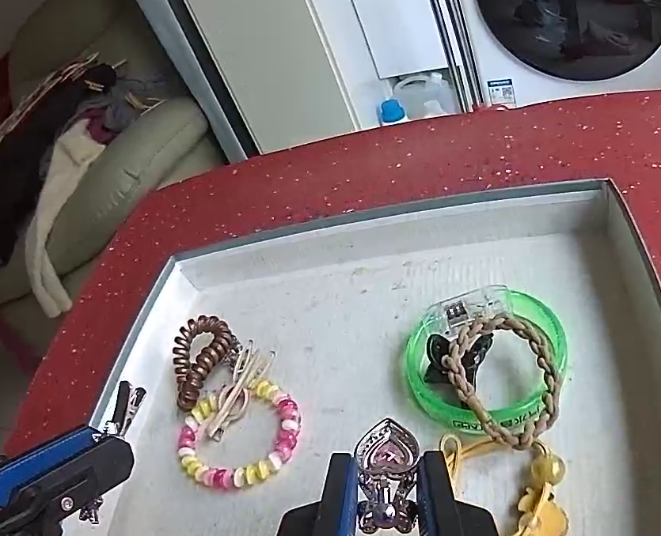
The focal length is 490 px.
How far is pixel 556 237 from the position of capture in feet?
0.86

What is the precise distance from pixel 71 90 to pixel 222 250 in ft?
3.54

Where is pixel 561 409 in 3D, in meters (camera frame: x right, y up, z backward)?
(0.099, -0.059, -0.185)

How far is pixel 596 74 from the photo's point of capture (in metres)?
1.05

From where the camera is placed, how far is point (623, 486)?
150 mm

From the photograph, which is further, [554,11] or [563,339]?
[554,11]

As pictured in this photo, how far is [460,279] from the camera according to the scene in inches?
10.40

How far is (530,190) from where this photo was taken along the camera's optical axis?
250 mm

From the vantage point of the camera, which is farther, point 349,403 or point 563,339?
point 349,403

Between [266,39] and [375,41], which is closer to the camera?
[266,39]

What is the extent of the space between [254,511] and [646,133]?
37.5cm

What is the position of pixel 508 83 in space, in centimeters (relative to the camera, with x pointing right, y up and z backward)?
(45.1, 50.5, -116.6)

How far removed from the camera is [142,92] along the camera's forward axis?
3.868ft

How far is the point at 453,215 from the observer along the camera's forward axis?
0.896ft

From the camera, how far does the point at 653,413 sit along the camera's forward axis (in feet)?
0.54

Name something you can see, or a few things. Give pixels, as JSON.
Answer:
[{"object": "green translucent bangle", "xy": [487, 361]}]

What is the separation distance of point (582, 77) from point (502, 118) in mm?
923

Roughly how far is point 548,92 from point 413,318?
114.8cm
